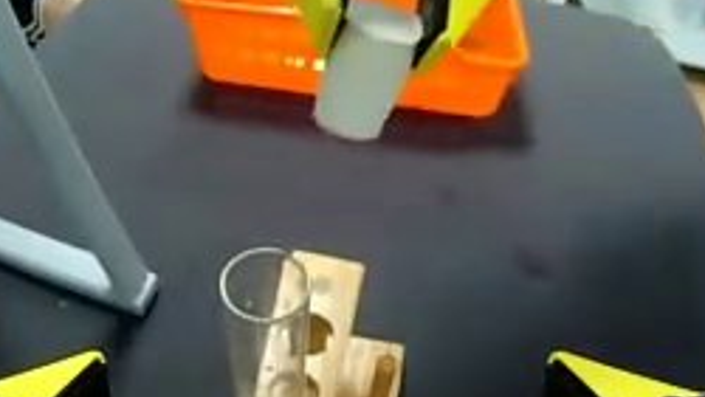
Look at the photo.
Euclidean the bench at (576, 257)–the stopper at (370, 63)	35 cm
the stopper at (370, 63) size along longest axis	3 cm
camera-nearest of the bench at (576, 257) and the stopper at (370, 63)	the stopper
